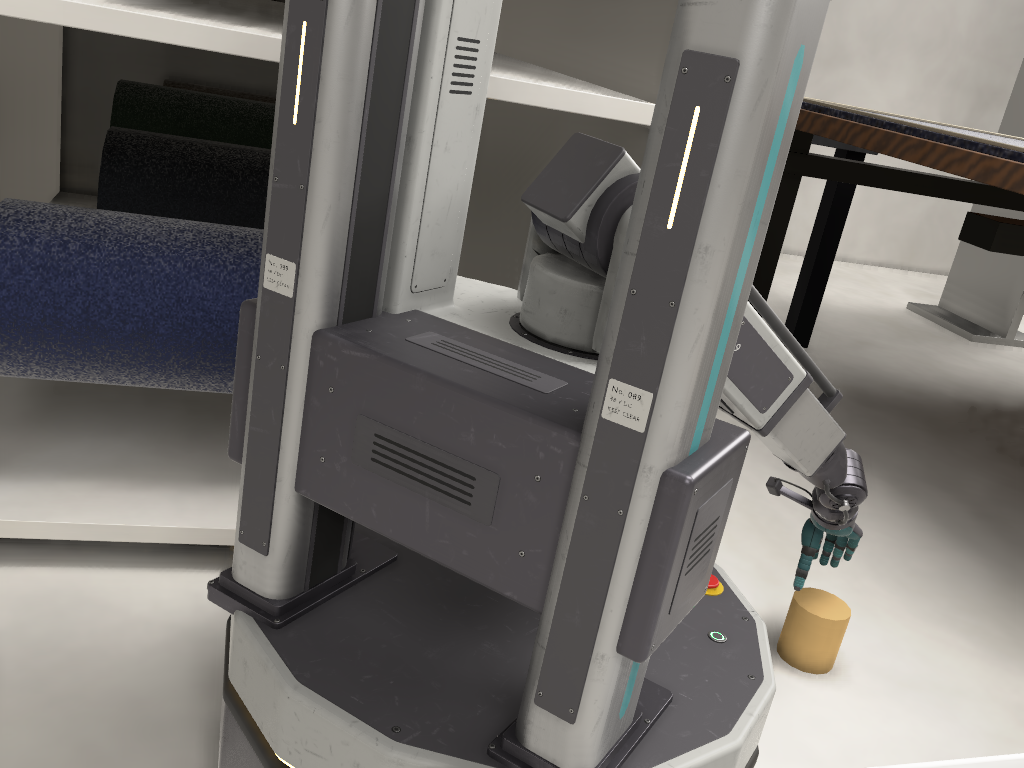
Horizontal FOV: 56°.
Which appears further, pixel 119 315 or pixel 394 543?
pixel 119 315

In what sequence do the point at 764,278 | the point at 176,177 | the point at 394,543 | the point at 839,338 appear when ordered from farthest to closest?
the point at 839,338 > the point at 764,278 > the point at 176,177 > the point at 394,543

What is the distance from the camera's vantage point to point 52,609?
1324 mm

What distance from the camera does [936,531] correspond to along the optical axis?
2103 mm

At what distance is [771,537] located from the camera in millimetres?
1930

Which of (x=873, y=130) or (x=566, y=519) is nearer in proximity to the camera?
(x=566, y=519)

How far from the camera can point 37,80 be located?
2706 mm

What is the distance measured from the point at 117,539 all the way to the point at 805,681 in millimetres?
1049

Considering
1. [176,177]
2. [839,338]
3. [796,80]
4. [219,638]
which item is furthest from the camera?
[839,338]

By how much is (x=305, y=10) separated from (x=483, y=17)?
0.199m

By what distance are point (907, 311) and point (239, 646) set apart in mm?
3880

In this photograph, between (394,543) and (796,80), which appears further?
(394,543)

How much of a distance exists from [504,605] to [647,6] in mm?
885

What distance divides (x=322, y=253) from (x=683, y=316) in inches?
13.48

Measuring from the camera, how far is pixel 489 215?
86.86 inches

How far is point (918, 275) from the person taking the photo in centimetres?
518.8

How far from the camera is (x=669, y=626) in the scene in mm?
811

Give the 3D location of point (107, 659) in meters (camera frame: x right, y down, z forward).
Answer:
(-0.520, 0.354, 1.251)

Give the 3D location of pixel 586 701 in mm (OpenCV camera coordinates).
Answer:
(61, 262, 803)

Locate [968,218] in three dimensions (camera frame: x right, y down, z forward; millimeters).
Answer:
(938, -340, 1998)

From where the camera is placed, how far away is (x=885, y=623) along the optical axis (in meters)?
1.696

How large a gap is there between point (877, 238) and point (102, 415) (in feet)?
14.511

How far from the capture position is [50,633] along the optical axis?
1.278m
